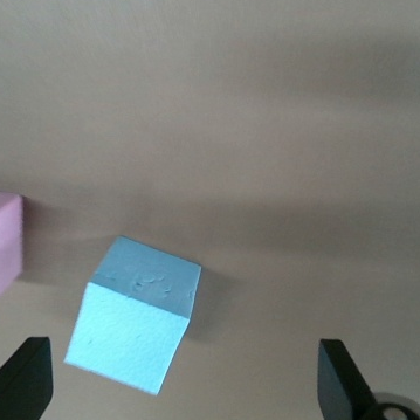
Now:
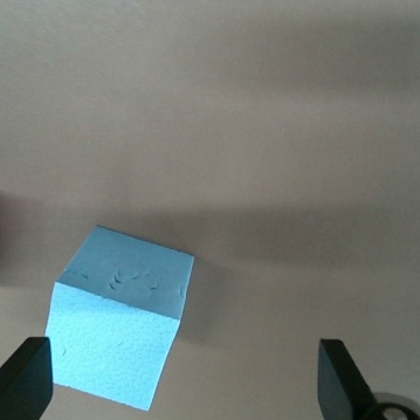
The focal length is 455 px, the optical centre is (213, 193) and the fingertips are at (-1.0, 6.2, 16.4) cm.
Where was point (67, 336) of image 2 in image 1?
[94, 328]
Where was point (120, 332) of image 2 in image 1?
[139, 326]
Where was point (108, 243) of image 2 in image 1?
[129, 252]
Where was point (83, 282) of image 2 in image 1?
[111, 283]
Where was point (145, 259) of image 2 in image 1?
[161, 266]
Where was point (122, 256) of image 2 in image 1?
[141, 263]
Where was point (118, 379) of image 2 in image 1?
[134, 366]
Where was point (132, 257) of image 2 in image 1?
[150, 264]
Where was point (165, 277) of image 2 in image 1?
[177, 283]
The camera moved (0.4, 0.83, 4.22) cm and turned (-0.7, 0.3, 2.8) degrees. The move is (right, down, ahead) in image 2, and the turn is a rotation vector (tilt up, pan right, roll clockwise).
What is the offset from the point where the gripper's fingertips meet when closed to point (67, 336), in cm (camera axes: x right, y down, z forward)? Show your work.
Same point in image 1: (94, 328)
Lens distortion: small
Corrected for the turn = (94, 328) rotated by (0.7, -0.3, -2.8) degrees = (98, 328)
Shift in x = 98 - 67 = 31 px
Pixels from centre = 98 - 213 = -115 px
Depth = (focal length · move right - pixels from centre · move ahead) / shift = (455 · 0.4 - (-115) · 4.22) / 31 = (182 - (-485.3)) / 31 = 667.3 / 31 = 21.5 cm
Right of the camera = (x - centre x) · depth / focal length = (67 - 213) · 21.5 / 455 = -6.9 cm
Down from the camera = (y - centre y) · depth / focal length = (336 - 193) · 21.5 / 455 = 6.8 cm
From the fingertips = (right, down, depth) - fingertips = (-6.9, 6.8, 21.5) - (-1.0, 6.2, 16.4) = (-5.9, 0.6, 5.1) cm
Between the fingers? no
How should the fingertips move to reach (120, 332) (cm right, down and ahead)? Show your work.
Same point in image 1: (139, 326)
Lens distortion: small
Corrected for the turn = (139, 326) rotated by (0.7, -0.3, -2.8) degrees = (143, 324)
Shift in x = 143 - 120 = 23 px
Pixels from centre = 143 - 213 = -70 px
Depth = (focal length · move right - pixels from centre · move ahead) / shift = (455 · 0.4 - (-70) · 4.22) / 23 = (182 - (-295.4)) / 23 = 477.4 / 23 = 20.8 cm
Right of the camera = (x - centre x) · depth / focal length = (120 - 213) · 20.8 / 455 = -4.3 cm
Down from the camera = (y - centre y) · depth / focal length = (332 - 193) · 20.8 / 455 = 6.4 cm
From the fingertips = (right, down, depth) - fingertips = (-4.3, 6.4, 20.8) - (-1.0, 6.2, 16.4) = (-3.3, 0.2, 4.4) cm
Between the fingers? no
